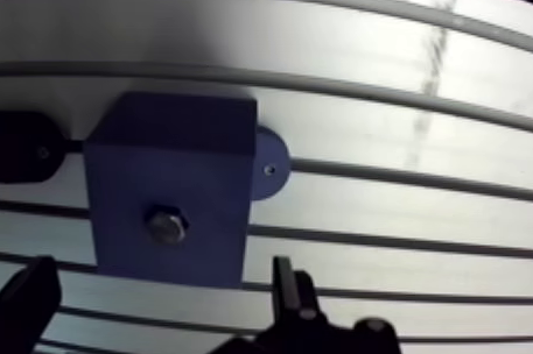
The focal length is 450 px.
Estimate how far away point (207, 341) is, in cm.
35.5
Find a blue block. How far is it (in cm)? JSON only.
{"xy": [169, 147], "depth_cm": 18.3}
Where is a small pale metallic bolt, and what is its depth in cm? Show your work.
Pixel: (167, 222)
Endpoints: (146, 225), (188, 225)
Span in pixels = 188 - 146 = 42 px
Physical span ~ 1.9 cm
Depth = focal length * physical span / span in pixels = 450 * 1.9 / 42 = 20.4 cm
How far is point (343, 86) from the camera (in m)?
0.237
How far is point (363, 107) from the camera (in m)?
0.238
